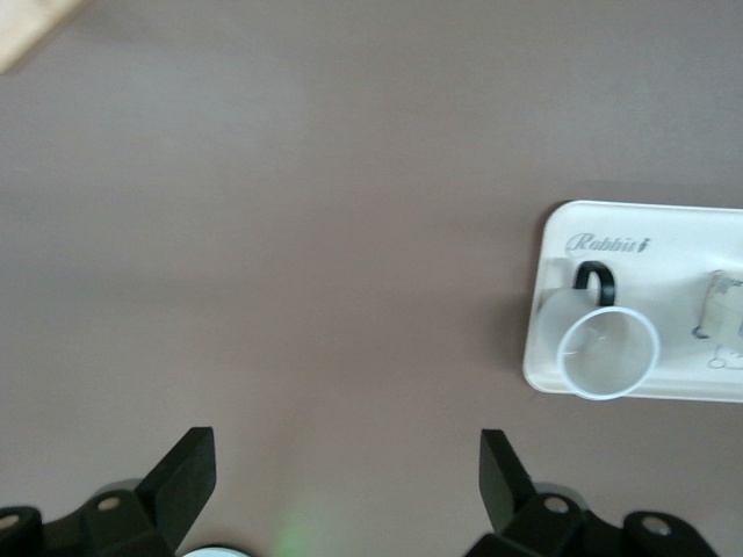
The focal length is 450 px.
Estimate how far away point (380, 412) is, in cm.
54.4
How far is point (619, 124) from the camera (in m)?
0.45
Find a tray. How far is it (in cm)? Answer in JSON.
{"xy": [664, 252], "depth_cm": 48.2}
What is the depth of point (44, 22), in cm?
42.8
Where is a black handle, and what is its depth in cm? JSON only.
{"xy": [607, 290], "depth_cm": 41.8}
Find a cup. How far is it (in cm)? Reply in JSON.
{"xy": [601, 342], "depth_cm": 50.8}
